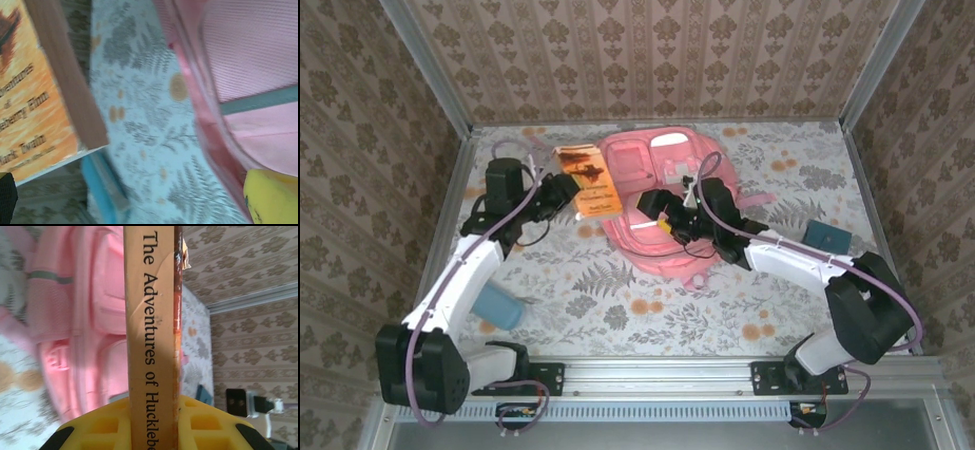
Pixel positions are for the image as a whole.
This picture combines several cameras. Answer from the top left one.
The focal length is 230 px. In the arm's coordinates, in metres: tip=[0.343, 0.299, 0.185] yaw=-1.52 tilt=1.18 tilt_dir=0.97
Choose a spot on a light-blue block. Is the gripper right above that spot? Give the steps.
Light-blue block: at (104, 192)
Where the gripper would land: (280, 161)
Gap right in the picture ≈ -0.348 m
Gap up in the picture ≈ -0.093 m
Picture right, in the arm's axes = (cos(yaw), sin(yaw)) = (cos(-1.52), sin(-1.52)) = (0.051, -0.999)
Picture up, in the arm's axes = (-sin(yaw), cos(yaw)) = (0.999, 0.051)
Move = gap right · picture right + gap up · picture up = -0.348 · (0.051, -0.999) + (-0.093) · (0.999, 0.051) = (-0.111, 0.343) m
Goal = tip + move = (0.343, 0.299) + (-0.111, 0.343) = (0.232, 0.642) m
Distance to move = √((-0.111)² + 0.343²) = 0.361 m
Lined up (within 0.02 m)? 0.361 ≥ 0.02, so no
